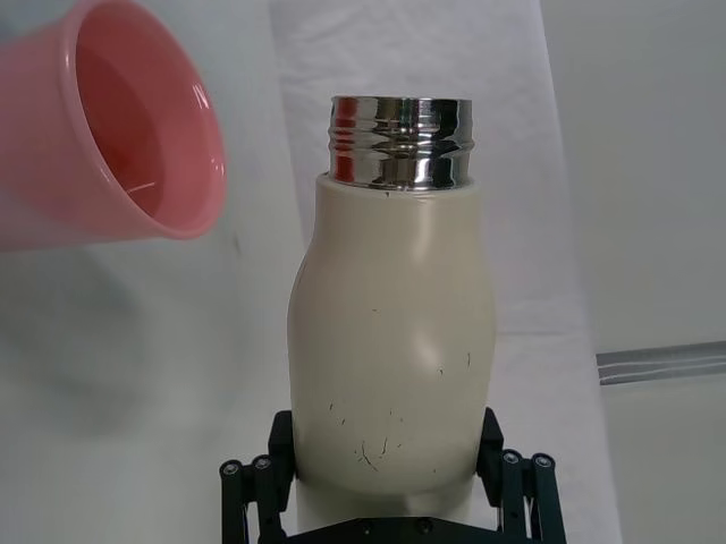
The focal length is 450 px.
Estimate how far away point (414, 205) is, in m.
0.111
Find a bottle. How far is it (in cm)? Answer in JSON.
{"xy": [391, 312], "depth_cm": 11.7}
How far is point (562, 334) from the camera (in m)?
0.516
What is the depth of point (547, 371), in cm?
52.0
